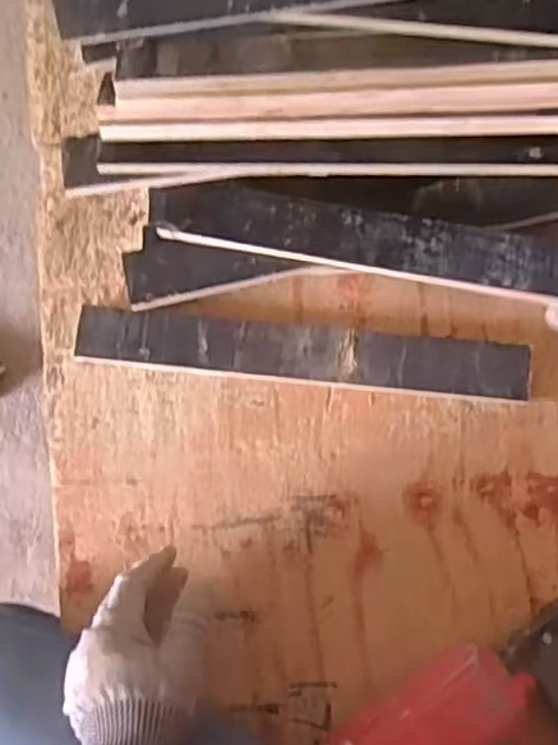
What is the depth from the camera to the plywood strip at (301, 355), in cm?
63.0
